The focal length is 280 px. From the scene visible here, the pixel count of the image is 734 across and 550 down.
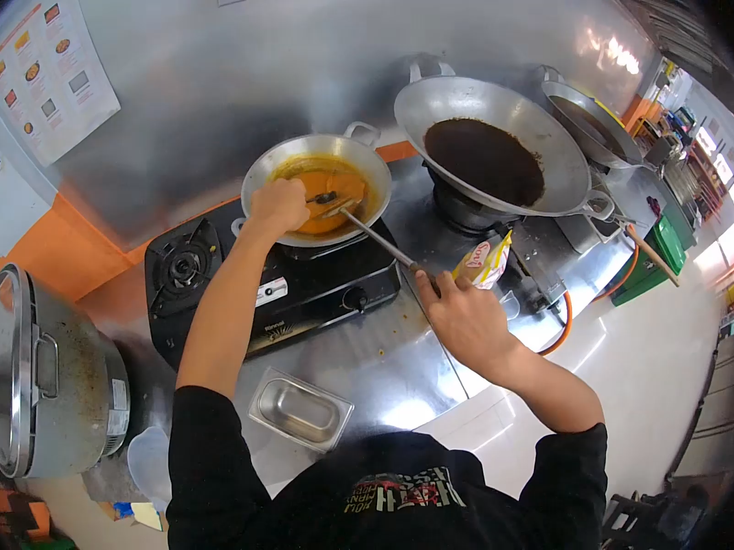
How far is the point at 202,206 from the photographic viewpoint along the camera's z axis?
718 mm

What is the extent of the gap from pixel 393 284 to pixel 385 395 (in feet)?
0.773

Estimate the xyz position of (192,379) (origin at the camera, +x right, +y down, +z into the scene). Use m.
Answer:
(-0.184, 0.113, 0.245)

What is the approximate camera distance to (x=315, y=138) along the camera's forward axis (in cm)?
59.3

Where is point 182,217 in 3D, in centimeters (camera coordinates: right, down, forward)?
(-54.1, -17.2, 69.2)

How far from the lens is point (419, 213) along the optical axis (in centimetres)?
89.3

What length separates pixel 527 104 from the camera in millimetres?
603

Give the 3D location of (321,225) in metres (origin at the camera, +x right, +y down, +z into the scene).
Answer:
(-0.089, -0.097, 0.547)

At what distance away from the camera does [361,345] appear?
60.1cm

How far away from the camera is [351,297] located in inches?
22.51

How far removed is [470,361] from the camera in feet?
0.909

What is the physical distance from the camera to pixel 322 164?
1.976 ft

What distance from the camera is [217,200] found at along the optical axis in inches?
29.31

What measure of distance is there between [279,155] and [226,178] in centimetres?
29.9

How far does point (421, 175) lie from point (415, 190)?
0.054 meters
